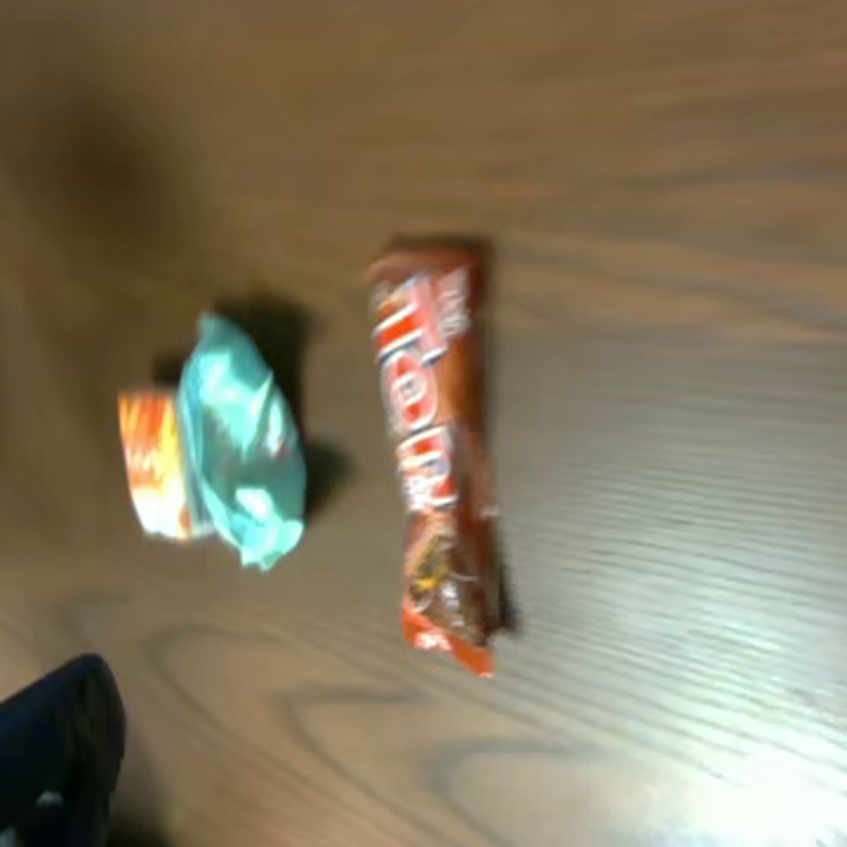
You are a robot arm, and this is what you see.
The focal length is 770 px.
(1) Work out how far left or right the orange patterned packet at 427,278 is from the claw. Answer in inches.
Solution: 0.7 in to the left, roughly.
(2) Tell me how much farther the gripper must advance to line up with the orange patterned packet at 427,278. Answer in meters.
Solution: Something like 0.222 m.
